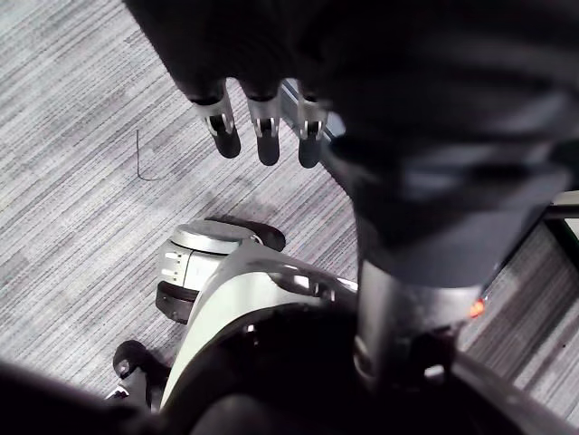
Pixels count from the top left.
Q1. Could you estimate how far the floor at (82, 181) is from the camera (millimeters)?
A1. approximately 522 mm

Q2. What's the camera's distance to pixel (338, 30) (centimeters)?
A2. approximately 5.2 cm

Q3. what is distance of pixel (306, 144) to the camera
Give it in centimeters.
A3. approximately 18.0 cm

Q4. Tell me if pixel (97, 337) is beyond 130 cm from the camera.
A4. nope

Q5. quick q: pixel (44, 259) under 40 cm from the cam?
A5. nope

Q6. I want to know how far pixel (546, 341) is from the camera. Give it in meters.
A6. approximately 0.709 m

